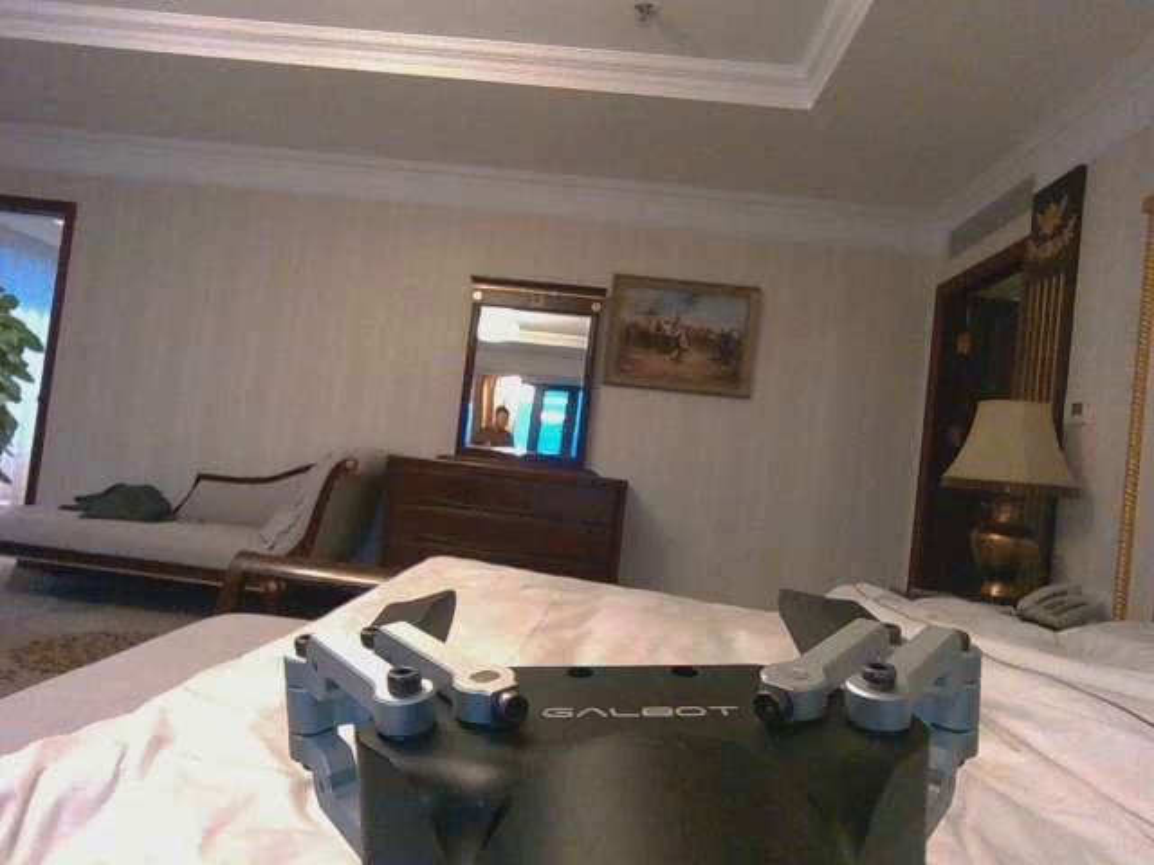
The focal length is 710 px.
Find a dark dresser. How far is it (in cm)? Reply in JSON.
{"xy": [550, 521], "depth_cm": 332.3}
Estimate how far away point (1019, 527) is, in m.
2.447
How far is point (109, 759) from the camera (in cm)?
64.3
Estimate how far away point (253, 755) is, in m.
0.664
